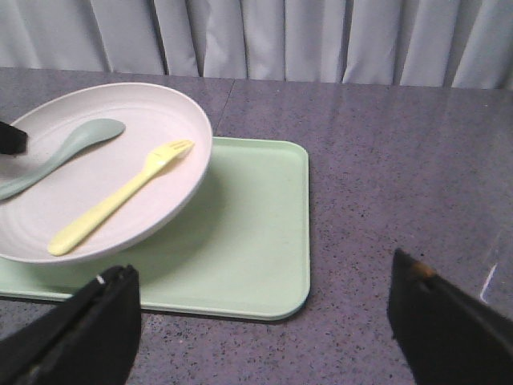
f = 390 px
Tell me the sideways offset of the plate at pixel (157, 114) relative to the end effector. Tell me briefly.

That's 11.4 centimeters to the left.

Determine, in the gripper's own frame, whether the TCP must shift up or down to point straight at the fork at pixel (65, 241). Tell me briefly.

Go down.

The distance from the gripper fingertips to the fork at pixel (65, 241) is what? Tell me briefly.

The gap is 28.3 centimeters.

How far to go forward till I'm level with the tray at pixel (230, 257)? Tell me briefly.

Around 22.1 centimeters to go.

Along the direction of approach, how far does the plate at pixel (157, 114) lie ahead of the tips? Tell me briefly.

Still 34.4 centimeters.

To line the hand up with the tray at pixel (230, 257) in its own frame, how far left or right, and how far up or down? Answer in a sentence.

It's 2.7 centimeters to the left and 12.2 centimeters down in the gripper's frame.

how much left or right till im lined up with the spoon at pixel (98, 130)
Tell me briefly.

17.6 centimeters to the left or so.

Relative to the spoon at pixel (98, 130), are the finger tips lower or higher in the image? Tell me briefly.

In the image, the finger tips appear lower than the spoon at pixel (98, 130).

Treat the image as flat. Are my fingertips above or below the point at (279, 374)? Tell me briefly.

The fingertips appear above the point at (279, 374) in the image.

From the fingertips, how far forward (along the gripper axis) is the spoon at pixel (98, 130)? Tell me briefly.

The spoon at pixel (98, 130): 33.0 centimeters.

